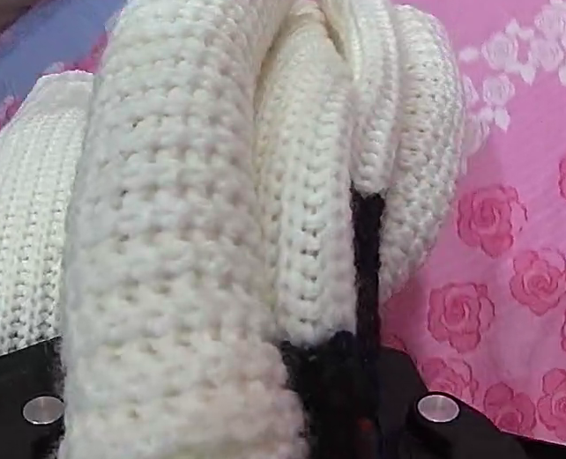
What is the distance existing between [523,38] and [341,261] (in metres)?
0.270

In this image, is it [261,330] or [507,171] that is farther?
[507,171]

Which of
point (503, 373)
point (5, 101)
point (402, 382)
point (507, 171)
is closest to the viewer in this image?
point (402, 382)

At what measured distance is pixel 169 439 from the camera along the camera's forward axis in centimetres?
6.7

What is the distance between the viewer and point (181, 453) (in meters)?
0.067

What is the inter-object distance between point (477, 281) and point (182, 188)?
0.217 m

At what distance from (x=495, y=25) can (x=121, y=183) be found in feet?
1.000

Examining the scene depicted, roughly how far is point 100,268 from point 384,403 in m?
0.051

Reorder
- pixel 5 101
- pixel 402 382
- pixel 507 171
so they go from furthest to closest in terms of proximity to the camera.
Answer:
1. pixel 5 101
2. pixel 507 171
3. pixel 402 382

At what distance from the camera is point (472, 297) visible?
10.27 inches

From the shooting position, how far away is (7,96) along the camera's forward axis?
616mm

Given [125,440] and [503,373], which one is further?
[503,373]

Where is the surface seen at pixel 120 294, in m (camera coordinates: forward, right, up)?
(0.076, -0.023, -0.010)

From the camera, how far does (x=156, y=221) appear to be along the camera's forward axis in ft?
0.257

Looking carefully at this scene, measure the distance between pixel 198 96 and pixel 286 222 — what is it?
0.089 ft

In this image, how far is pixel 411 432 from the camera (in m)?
0.084

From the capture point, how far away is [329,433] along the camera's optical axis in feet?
0.269

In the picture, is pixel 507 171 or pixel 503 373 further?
pixel 507 171

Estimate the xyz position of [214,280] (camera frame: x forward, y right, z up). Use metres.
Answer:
(0.079, -0.010, -0.007)

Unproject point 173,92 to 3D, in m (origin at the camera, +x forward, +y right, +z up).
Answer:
(0.082, -0.017, 0.021)

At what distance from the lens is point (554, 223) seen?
0.252 m

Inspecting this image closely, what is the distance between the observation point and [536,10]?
0.298 meters
